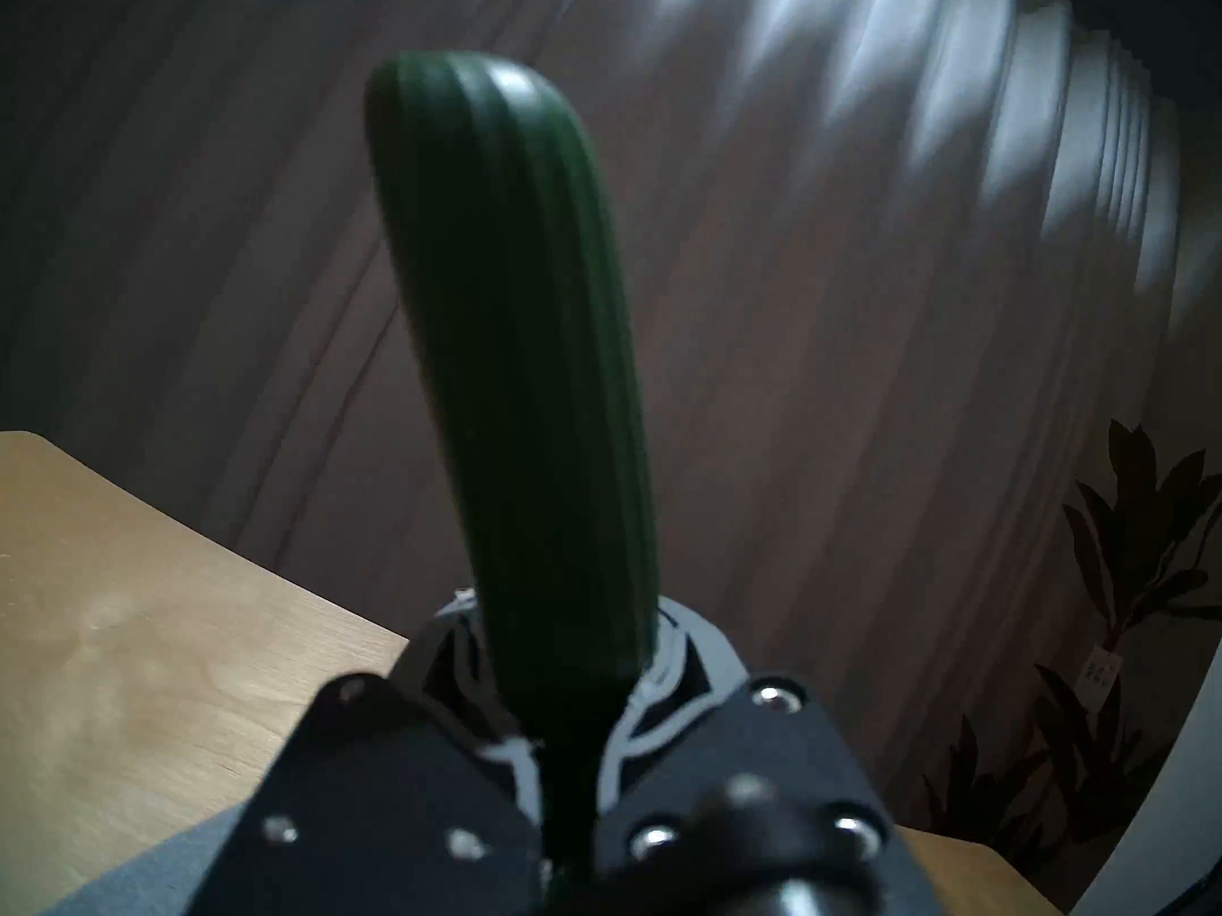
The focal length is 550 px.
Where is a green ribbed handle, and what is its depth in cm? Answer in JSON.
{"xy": [491, 194], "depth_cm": 6.3}
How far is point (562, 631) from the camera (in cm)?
8.0
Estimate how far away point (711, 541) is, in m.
1.157
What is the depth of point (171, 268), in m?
1.036
